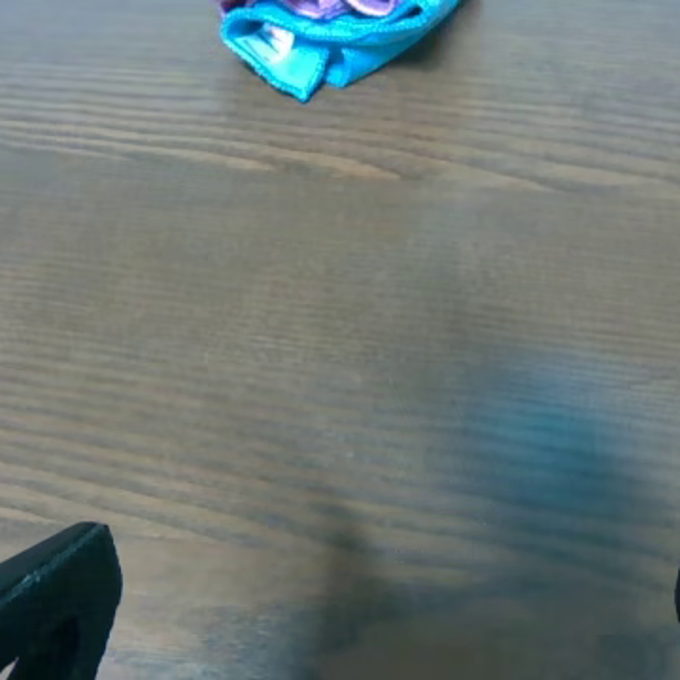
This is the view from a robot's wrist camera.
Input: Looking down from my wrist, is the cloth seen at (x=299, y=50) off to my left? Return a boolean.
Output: True
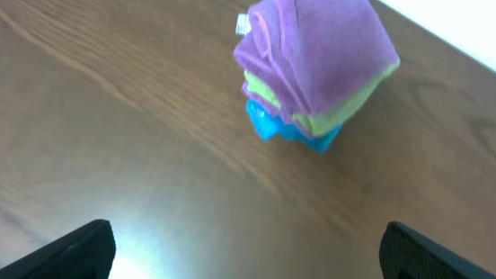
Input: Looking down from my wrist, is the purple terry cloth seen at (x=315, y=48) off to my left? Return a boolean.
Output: False
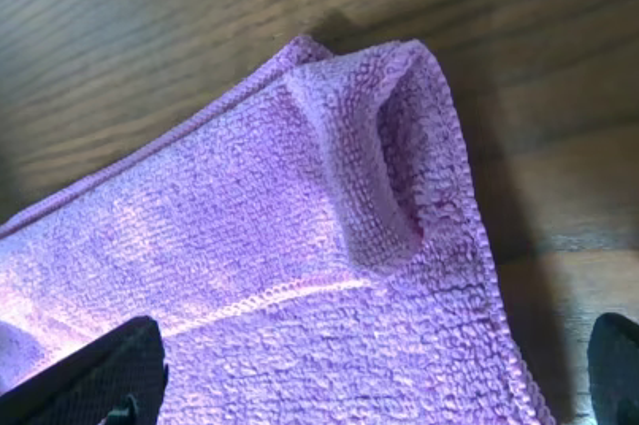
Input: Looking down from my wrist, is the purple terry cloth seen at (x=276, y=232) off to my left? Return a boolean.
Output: True
